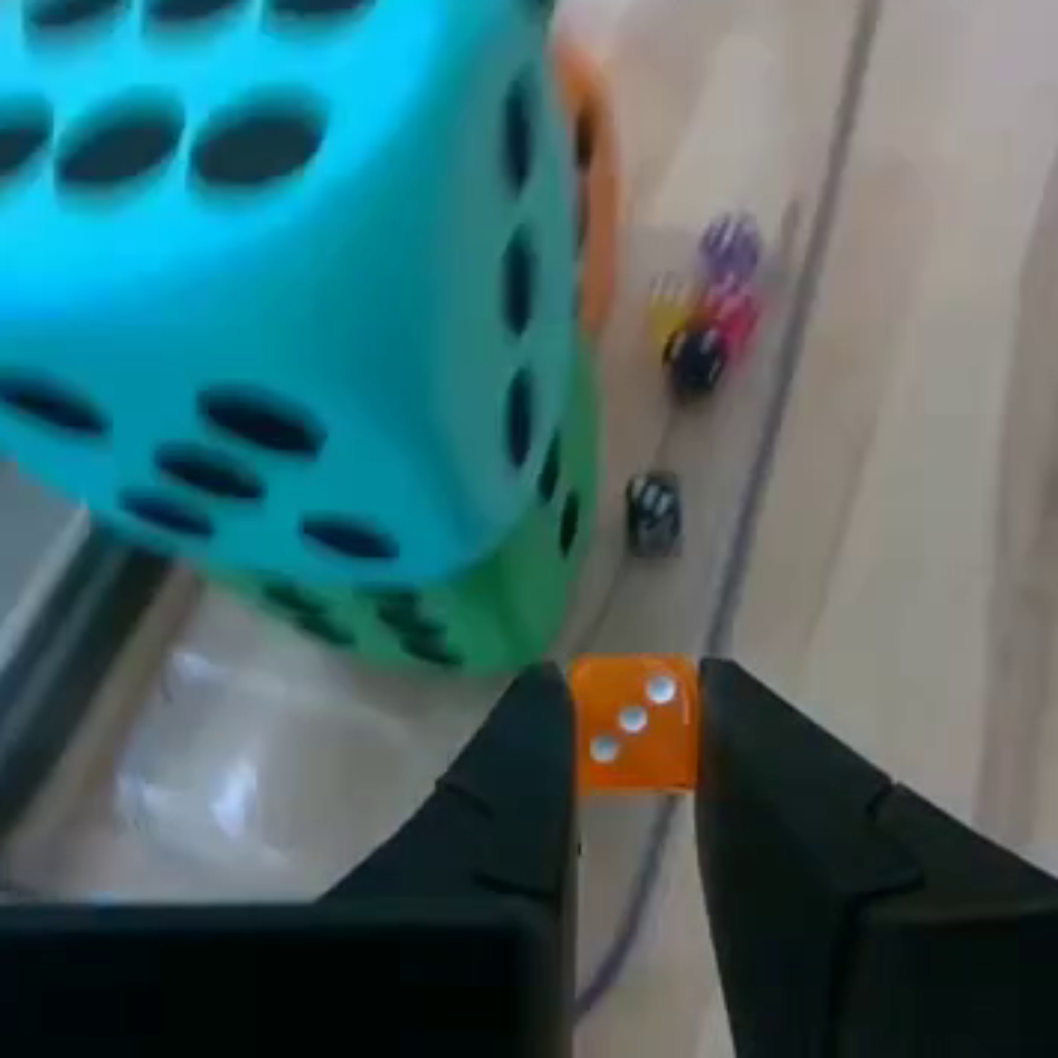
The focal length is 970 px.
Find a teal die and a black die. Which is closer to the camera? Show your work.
Teal die: at (227, 239), depth ≈ 10.6 cm
Black die: at (651, 487), depth ≈ 25.4 cm
Compare the depths: 10.6 < 25.4
Closer: teal die
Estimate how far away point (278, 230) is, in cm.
10.6
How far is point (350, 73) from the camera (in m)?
0.113
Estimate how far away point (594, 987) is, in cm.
21.5
